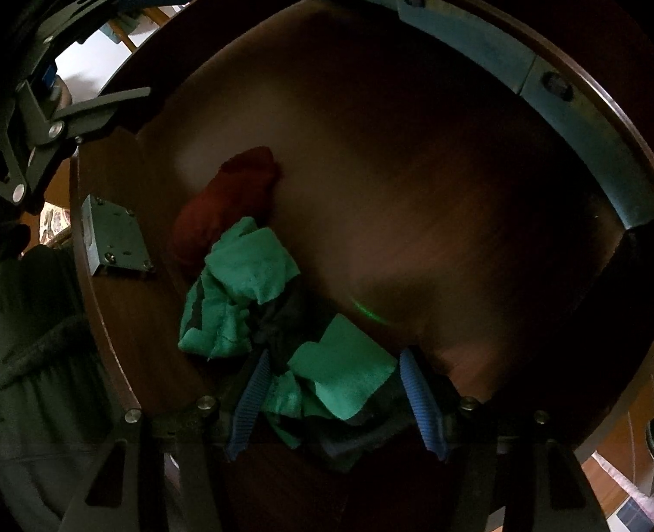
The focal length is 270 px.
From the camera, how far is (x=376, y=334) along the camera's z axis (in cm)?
13.1

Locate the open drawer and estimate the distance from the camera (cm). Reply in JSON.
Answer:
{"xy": [440, 166], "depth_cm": 12.7}

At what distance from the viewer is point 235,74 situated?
0.175m

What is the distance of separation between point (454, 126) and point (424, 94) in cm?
3.0

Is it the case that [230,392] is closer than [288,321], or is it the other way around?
[230,392]

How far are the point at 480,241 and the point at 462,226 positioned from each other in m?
0.012

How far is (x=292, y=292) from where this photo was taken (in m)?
0.125

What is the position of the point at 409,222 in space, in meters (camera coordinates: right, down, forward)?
(0.042, -0.022, 0.130)

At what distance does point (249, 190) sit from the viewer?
145mm

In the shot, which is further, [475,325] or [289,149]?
[289,149]

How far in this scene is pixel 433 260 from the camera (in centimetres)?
12.5

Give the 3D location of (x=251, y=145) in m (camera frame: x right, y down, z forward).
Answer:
(-0.051, -0.081, 0.161)

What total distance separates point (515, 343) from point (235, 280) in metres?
0.146

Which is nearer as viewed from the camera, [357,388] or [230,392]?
[230,392]

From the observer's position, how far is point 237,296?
11.9cm

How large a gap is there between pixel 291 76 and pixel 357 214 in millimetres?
123

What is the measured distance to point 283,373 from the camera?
11.5 cm

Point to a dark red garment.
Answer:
(229, 199)

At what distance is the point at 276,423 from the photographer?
0.374 feet
